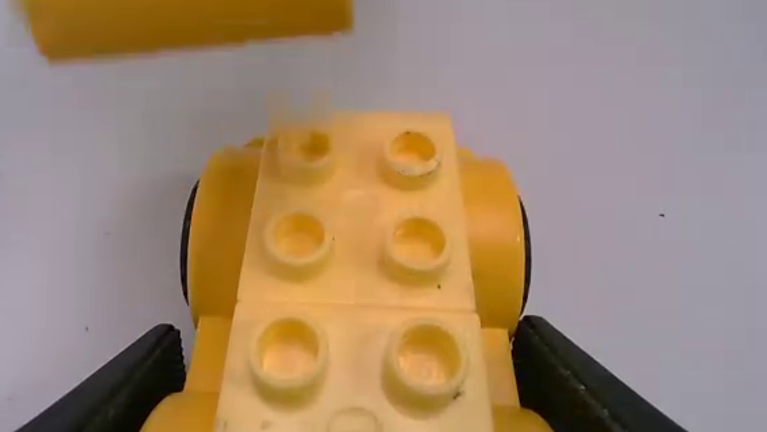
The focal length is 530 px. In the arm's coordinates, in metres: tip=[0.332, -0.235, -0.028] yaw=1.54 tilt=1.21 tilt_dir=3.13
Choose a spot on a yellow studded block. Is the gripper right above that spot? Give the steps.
Yellow studded block: at (357, 391)
Where the gripper would land: (346, 351)
Error right in the image ≈ 0.003 m
Error up in the image ≈ -0.017 m
Image right, in the arm's axes = (cos(yaw), sin(yaw)) = (cos(1.54), sin(1.54)) = (0.031, 1.000)
Image up, in the arm's axes = (-sin(yaw), cos(yaw)) = (-1.000, 0.031)
Move = error right × image right + error up × image up = 0.003 × (0.031, 1.000) + (-0.017) × (-1.000, 0.031) = (0.017, 0.002) m
New position = tip + move = (0.332, -0.235) + (0.017, 0.002) = (0.349, -0.233) m
Distance to move = √(0.017² + 0.002²) = 0.017 m
Lined up (within 0.02 m)? 0.017 < 0.02, so yes
